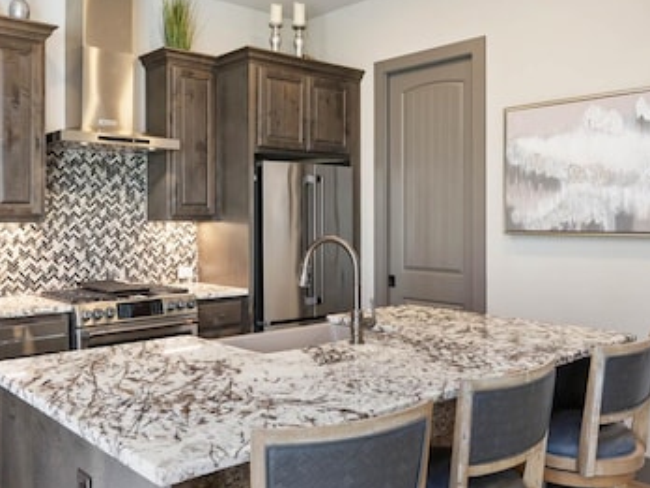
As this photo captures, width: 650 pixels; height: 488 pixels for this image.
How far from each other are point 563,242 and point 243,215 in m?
1.91

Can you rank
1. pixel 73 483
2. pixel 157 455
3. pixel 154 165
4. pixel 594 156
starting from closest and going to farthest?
1. pixel 157 455
2. pixel 73 483
3. pixel 594 156
4. pixel 154 165

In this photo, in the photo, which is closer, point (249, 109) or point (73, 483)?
point (73, 483)

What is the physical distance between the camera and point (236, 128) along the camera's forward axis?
427 centimetres

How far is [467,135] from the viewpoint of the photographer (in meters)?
4.22

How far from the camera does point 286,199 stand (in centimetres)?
434

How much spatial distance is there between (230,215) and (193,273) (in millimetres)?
569

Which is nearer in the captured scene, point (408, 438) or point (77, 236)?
point (408, 438)

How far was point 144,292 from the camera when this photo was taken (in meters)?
3.79

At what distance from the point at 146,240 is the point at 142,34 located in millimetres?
1375

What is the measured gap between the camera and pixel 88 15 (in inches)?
148

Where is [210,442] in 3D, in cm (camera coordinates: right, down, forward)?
(-23, 39, 132)

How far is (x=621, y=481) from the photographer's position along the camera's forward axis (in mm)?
2158

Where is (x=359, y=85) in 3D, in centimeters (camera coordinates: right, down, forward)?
(25, -117, 483)

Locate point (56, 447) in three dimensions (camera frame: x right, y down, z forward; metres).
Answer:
(-0.67, 0.51, 1.64)

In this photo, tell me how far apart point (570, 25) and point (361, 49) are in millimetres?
1587

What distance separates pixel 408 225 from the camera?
4.64 m

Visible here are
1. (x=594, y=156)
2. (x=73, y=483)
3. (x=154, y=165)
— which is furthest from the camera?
(x=154, y=165)

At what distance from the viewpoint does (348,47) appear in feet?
16.1

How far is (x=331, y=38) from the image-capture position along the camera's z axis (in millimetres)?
5057

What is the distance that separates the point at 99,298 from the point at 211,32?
7.09 feet

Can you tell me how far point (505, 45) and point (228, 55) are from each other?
1738 millimetres

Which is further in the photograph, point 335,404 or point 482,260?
point 482,260
